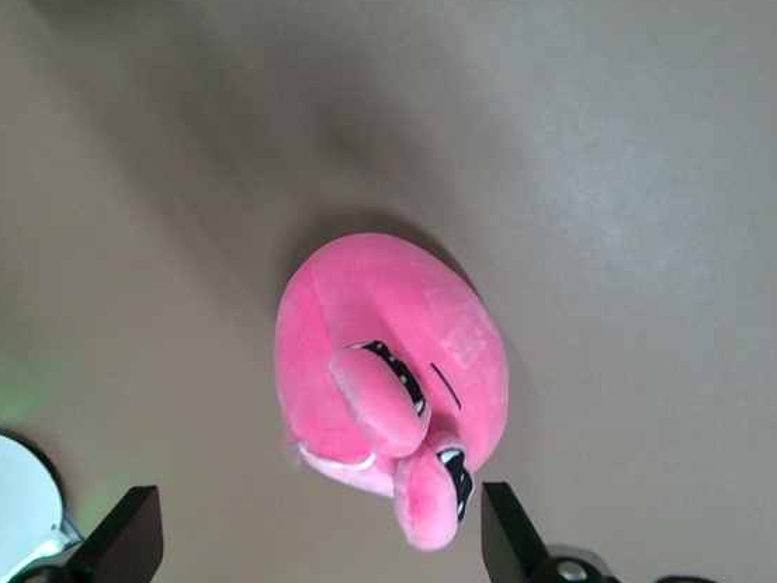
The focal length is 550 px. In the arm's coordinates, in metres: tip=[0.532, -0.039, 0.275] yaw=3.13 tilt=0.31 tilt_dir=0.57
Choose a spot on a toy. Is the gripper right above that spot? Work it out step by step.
Toy: pixel (391, 380)
Where the gripper would land: (409, 323)
Offset right in the image: about 0.001 m
Offset up in the image: about -0.007 m
Image right, in the arm's axes = (cos(yaw), sin(yaw)) = (cos(3.13), sin(3.13)) = (-1.000, 0.012)
Image up, in the arm's axes = (-sin(yaw), cos(yaw)) = (-0.012, -1.000)
Move = offset right * image right + offset up * image up = 0.001 * (-1.000, 0.012) + (-0.007) * (-0.012, -1.000) = (-0.001, 0.007) m
Goal = tip + move = (0.532, -0.039) + (-0.001, 0.007) = (0.531, -0.032) m
Distance to move = sqrt((-0.001)^2 + 0.007^2) = 0.007 m
Lined up (within 0.02 m)? 0.007 < 0.02, so yes
